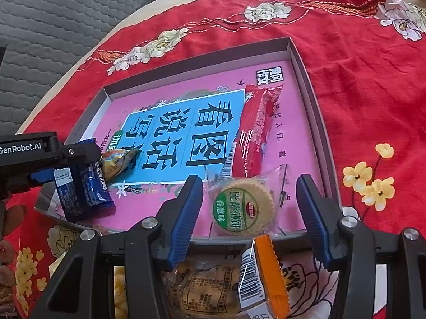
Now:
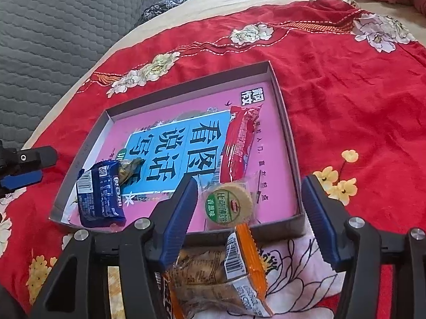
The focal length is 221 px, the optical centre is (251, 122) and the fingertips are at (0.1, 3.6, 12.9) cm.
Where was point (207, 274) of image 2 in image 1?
[214, 300]
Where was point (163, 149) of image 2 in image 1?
[164, 131]
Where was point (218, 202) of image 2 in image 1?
[230, 204]
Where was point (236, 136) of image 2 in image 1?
[253, 120]
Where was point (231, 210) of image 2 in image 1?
[246, 214]
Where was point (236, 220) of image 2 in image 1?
[252, 227]
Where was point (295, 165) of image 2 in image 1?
[329, 159]
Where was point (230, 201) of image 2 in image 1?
[246, 204]
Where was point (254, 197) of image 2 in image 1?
[276, 199]
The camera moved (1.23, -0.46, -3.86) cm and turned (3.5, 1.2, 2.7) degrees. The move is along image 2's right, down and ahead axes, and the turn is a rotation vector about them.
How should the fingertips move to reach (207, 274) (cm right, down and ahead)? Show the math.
Same point in image 1: (214, 300)
Lens distortion: too large to triangulate
Estimated depth ≈ 11.1 cm
Right of the camera ≈ -2.7 cm
Down from the camera ≈ 9.4 cm
Offset = (right, down, depth) − fingertips = (-2.7, 9.4, 11.1) − (0.1, 3.6, 12.9) = (-2.8, 5.8, -1.8) cm
If I closed now, would that point be between the fingertips? no
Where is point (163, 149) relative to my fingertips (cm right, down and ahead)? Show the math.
Same point in image 1: (164, 131)
Lens distortion: small
With the camera's turn undone = (164, 131) rotated by (-3.5, -1.2, -2.7) degrees = (159, 149)
Disparity in x = 159 − 163 = -4 px, too small to triangulate
Estimated depth ≈ 26.0 cm
Right of the camera ≈ -10.9 cm
Down from the camera ≈ 3.3 cm
Offset = (right, down, depth) − fingertips = (-10.9, 3.3, 26.0) − (0.1, 3.6, 12.9) = (-11.0, -0.3, 13.1) cm
If I closed now, would that point be between the fingertips? no
